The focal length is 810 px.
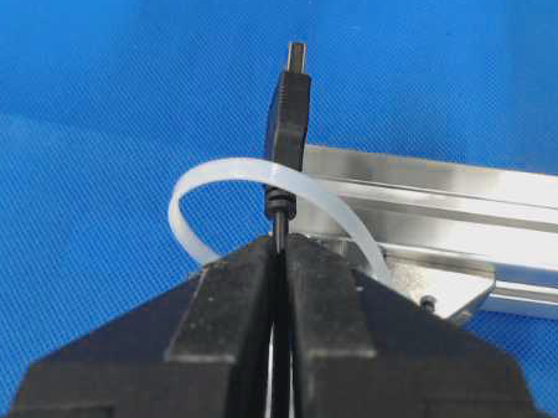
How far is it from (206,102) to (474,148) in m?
0.078

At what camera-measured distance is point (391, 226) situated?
19.1 cm

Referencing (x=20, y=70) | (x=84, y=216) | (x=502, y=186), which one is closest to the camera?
(x=502, y=186)

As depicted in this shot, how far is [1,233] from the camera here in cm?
21.5

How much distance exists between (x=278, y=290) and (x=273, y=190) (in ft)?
0.060

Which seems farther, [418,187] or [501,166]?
[501,166]

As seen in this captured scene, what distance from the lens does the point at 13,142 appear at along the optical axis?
0.748 feet

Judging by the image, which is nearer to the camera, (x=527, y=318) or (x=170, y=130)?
(x=527, y=318)

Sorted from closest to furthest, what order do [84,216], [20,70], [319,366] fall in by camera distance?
[319,366], [84,216], [20,70]

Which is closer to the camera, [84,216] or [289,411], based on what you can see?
[289,411]

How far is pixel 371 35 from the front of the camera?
0.248m

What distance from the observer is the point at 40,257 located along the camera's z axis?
0.695ft

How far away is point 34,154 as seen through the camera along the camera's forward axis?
0.226 metres

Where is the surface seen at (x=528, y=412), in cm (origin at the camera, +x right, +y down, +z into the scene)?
(2.5, 2.0, 8.0)

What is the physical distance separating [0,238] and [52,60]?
0.195ft

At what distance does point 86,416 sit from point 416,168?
0.131m

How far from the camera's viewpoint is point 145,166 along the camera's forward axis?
0.738ft

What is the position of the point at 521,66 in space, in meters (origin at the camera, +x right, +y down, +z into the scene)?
(0.073, -0.043, 0.243)

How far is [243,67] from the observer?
0.241m

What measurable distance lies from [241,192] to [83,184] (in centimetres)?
4.3

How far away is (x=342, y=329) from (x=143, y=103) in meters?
0.148

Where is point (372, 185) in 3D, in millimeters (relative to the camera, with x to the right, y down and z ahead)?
(23, -6, 195)

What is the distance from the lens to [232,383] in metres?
0.092
